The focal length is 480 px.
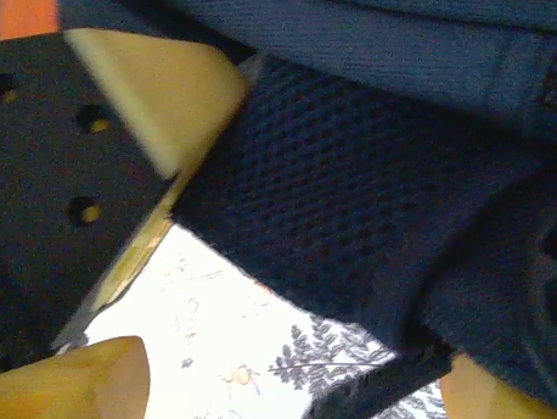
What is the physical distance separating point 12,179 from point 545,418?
9.3 cm

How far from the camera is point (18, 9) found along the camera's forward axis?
0.34m

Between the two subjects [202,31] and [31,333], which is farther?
[202,31]

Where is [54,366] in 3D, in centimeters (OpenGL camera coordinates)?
(-3.7, -2.5, -8.0)

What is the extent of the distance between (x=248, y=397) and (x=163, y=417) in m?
0.06

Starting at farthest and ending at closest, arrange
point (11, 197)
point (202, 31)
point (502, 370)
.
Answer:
point (202, 31)
point (11, 197)
point (502, 370)

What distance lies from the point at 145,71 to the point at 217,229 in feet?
0.12

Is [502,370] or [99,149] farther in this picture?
[99,149]

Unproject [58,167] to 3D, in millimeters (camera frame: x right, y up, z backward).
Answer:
(-41, 8, -88)

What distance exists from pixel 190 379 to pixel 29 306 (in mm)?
135

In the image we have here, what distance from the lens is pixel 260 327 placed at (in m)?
0.18

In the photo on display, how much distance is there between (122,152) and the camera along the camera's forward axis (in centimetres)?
9.1

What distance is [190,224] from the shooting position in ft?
0.34

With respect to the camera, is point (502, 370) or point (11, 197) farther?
point (11, 197)

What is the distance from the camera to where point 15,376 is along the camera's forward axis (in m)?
0.08

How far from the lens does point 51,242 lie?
0.09 meters

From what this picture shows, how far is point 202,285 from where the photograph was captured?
0.676ft

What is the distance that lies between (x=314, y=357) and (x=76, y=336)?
0.286ft

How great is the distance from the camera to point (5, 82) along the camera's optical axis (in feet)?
0.29

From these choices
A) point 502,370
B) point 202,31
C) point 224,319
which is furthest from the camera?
point 224,319

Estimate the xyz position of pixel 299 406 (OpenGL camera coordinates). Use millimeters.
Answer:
(7, -67, -167)

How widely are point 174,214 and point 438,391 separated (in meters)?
0.09

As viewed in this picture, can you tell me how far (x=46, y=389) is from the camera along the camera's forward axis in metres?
0.07
